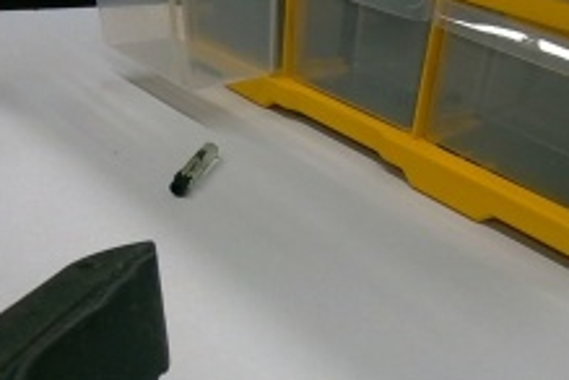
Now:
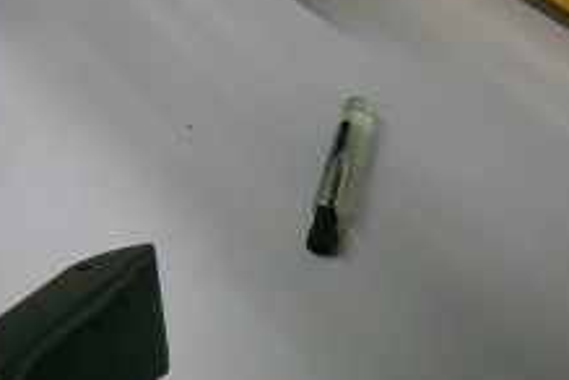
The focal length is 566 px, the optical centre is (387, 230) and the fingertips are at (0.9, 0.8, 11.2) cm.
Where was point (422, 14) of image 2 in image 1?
[257, 127]
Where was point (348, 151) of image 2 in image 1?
[202, 160]
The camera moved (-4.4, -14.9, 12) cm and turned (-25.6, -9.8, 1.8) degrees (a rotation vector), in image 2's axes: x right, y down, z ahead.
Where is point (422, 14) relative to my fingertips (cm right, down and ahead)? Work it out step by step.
In image 1: (257, 127)
Lens distortion: small
Without the rotation = (257, 127) rotated by (25.6, 9.8, -1.8) degrees = (333, -169)
Shift in y = -169 − 14 = -183 px
Pixels from centre = -169 − 230 = -399 px
Depth = (focal length × move down − pixels from centre × move ahead) / shift = (566 × (-14.9) − (-399) × 12) / (-183) = (-8433.4 − (-4788)) / (-183) = -3645.4 / (-183) = 19.9 cm
Right of the camera = (x − centre x) × depth / focal length = (422 − 387) × 19.9 / 566 = 1.2 cm
Down from the camera = (y − centre y) × depth / focal length = (14 − 230) × 19.9 / 566 = -7.6 cm
Offset = (right, down, depth) − fingertips = (1.2, -7.6, 19.9) − (0.9, 0.8, 11.2) = (0.3, -8.4, 8.7) cm
Between the fingers? no
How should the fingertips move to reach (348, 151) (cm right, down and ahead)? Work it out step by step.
In image 1: (202, 160)
Lens distortion: small
Without the rotation = (202, 160) rotated by (25.6, 9.8, -1.8) degrees = (277, -117)
Shift in y = -117 − 151 = -268 px
Pixels from centre = -117 − 230 = -347 px
Depth = (focal length × move down − pixels from centre × move ahead) / shift = (566 × (-14.9) − (-347) × 12) / (-268) = (-8433.4 − (-4164)) / (-268) = -4269.4 / (-268) = 15.9 cm
Right of the camera = (x − centre x) × depth / focal length = (348 − 387) × 15.9 / 566 = -1.1 cm
Down from the camera = (y − centre y) × depth / focal length = (151 − 230) × 15.9 / 566 = -2.2 cm
Offset = (right, down, depth) − fingertips = (-1.1, -2.2, 15.9) − (0.9, 0.8, 11.2) = (-2.0, -3.0, 4.7) cm
Between the fingers? no
